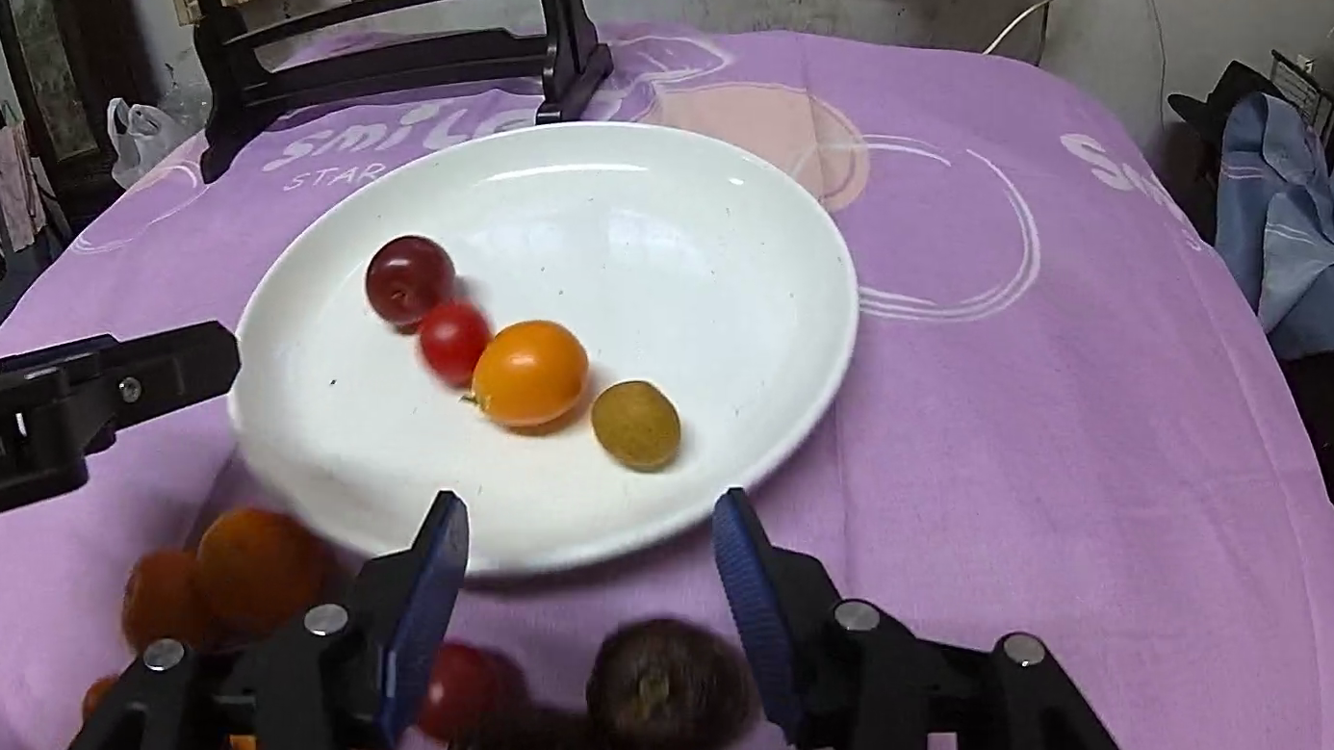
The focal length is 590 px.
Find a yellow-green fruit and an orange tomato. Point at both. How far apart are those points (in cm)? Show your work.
Yellow-green fruit: pixel (637, 425), depth ≈ 17.6 cm
Orange tomato: pixel (531, 374), depth ≈ 18.6 cm
Offset across the image ≈ 3.6 cm
Depth offset = 18.6 − 17.6 = 1.0 cm
Straight-line distance = √(offset across the image² + depth offset²) = √(3.6² + 1.0²) = 3.7 cm
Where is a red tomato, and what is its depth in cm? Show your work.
Pixel: (454, 340)
Edge pixels: (435, 376), (468, 302)
Apparent size = √((468 − 435)² + (376 − 302)²) = 81 px
Actual size ≈ 3.0 cm
Distance = focal length × actual size ÷ apparent size = 590 × 3.0 ÷ 81 = 21.9 cm
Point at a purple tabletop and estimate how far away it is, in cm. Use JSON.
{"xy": [1037, 458], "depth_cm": 16.4}
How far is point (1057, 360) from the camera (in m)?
0.188
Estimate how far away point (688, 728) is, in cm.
12.2
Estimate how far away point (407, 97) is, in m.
0.450
